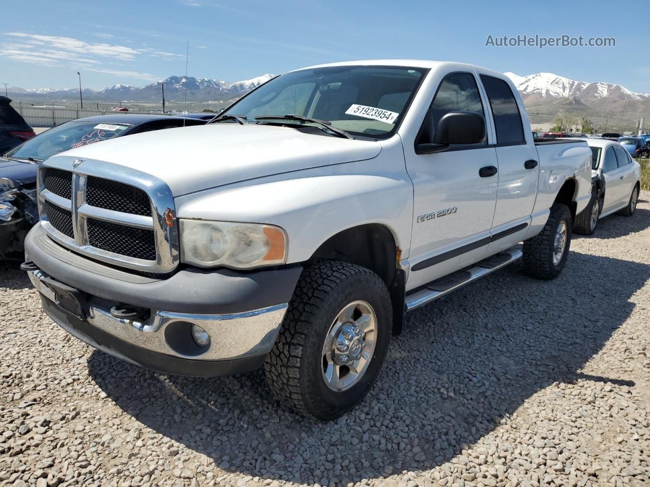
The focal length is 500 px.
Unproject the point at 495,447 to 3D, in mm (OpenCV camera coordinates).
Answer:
(901, 1079, 2658)

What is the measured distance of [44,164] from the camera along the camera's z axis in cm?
291

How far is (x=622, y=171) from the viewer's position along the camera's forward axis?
9516 millimetres

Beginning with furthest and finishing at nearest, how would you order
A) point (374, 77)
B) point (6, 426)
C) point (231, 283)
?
point (374, 77) → point (6, 426) → point (231, 283)

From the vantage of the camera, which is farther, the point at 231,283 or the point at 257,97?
the point at 257,97

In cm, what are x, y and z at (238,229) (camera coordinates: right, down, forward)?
(-38, -6, 220)

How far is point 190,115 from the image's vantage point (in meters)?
7.14

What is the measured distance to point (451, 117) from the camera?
3.03m

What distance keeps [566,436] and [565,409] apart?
0.95 ft

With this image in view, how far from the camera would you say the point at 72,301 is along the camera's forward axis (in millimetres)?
2477

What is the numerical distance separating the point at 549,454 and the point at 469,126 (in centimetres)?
188

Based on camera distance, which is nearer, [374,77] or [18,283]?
[374,77]

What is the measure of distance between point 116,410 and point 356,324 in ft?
4.65

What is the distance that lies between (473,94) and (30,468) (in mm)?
3685

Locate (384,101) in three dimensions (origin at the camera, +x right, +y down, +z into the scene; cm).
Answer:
(39, -93, 331)

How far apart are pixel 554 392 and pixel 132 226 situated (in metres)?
2.73

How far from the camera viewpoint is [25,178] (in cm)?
477

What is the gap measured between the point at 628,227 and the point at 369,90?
8.18 meters

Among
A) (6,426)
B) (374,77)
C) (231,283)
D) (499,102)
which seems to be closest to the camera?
(231,283)

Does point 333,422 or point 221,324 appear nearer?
point 221,324

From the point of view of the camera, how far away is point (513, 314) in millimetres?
4547

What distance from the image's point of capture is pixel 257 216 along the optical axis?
2205 mm

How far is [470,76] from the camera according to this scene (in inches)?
153
